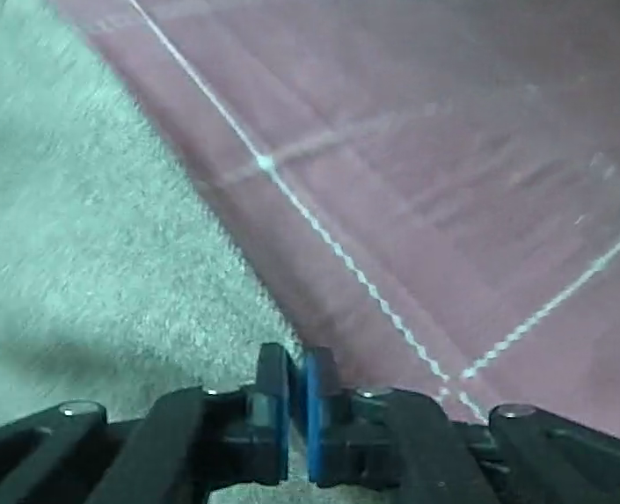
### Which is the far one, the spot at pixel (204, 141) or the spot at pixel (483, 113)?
the spot at pixel (483, 113)

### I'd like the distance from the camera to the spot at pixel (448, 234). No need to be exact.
37cm

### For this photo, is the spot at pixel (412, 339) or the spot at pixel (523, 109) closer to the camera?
the spot at pixel (412, 339)

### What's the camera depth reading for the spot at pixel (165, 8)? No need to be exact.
42cm

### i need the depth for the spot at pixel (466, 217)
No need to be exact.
38cm

